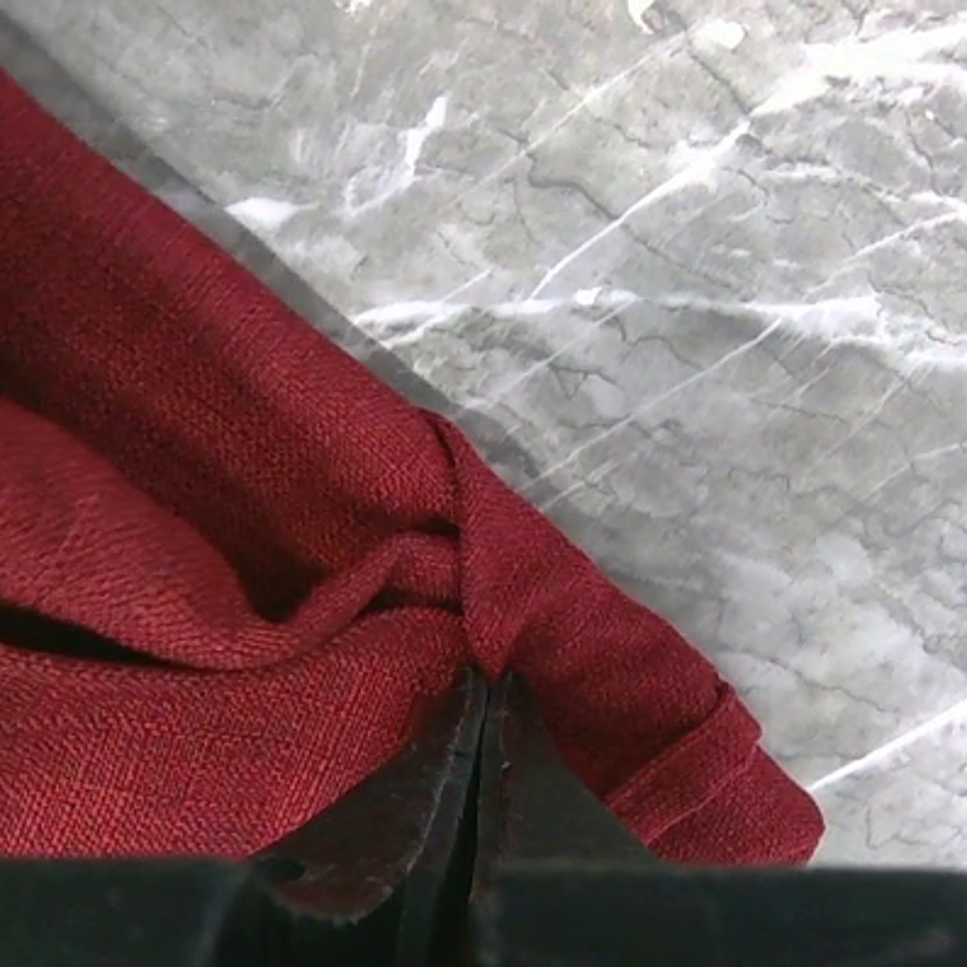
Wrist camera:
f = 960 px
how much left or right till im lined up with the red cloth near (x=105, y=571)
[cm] Left: 4.7cm.
